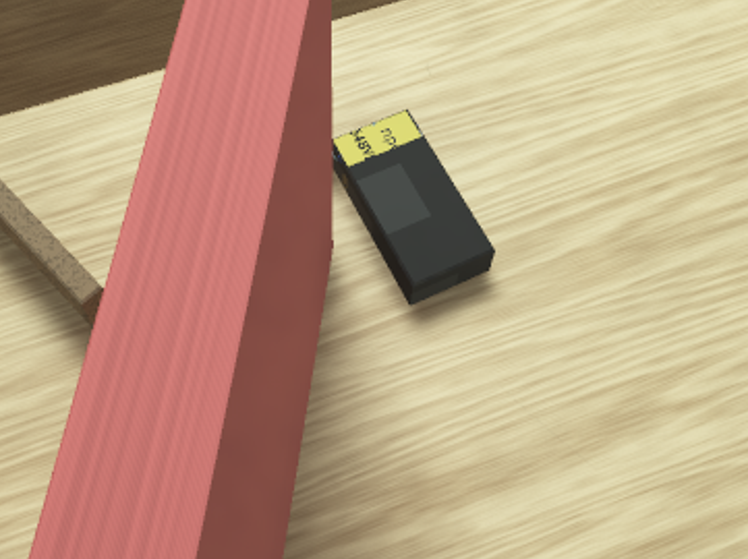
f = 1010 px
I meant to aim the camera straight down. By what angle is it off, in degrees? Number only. 25
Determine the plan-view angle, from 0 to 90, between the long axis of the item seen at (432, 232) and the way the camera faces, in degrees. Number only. 31
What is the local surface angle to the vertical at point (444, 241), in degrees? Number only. 90
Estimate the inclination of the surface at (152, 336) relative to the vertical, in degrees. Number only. 90
